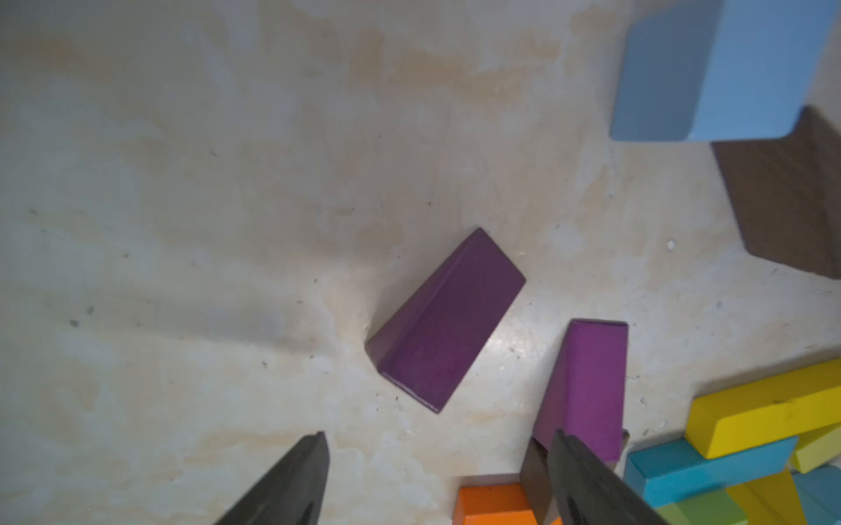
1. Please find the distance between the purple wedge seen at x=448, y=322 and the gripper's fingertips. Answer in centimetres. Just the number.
3.7
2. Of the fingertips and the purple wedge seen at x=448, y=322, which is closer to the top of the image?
the purple wedge seen at x=448, y=322
